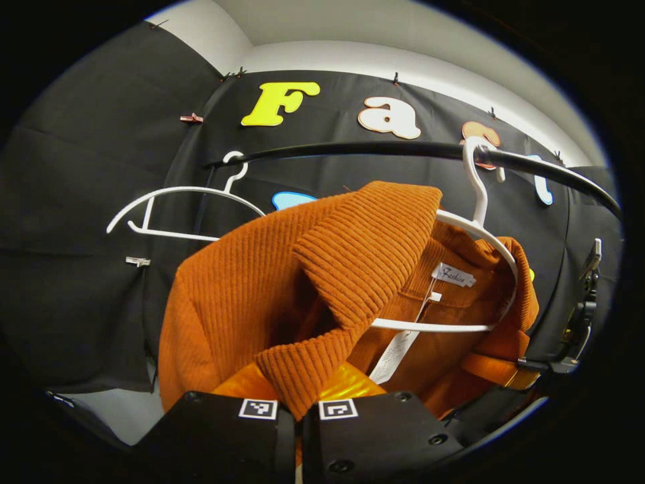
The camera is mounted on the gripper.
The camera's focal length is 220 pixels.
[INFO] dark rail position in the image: 381,148
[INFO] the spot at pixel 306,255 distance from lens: 95 mm
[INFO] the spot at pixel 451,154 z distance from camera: 156 mm
